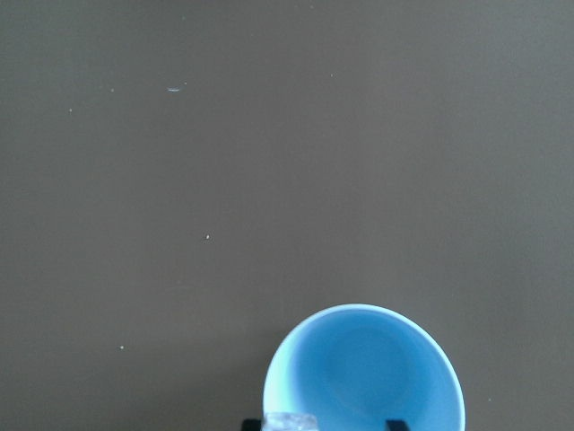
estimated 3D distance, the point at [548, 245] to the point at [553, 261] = 0.01 m.
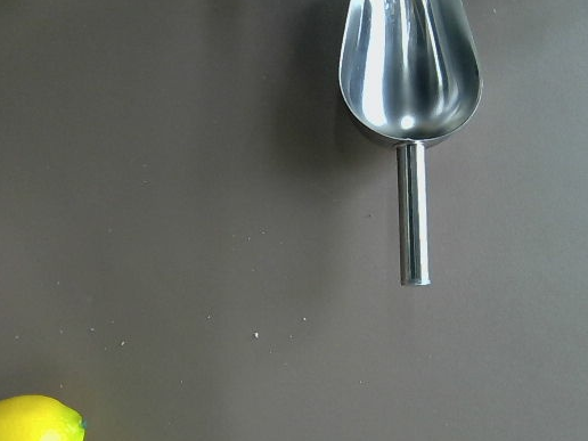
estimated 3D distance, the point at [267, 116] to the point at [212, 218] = 0.09 m.
